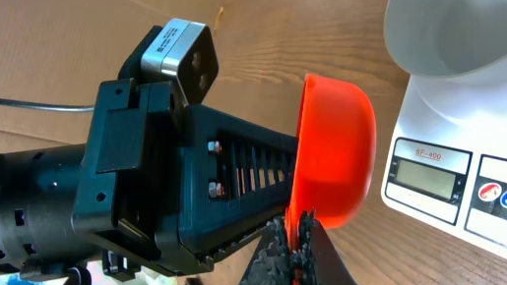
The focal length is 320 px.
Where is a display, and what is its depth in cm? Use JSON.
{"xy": [423, 178], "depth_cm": 25.6}
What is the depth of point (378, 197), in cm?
30.9
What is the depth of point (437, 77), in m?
0.193
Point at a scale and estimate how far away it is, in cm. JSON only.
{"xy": [494, 173], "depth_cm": 21.3}
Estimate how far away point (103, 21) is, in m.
0.770
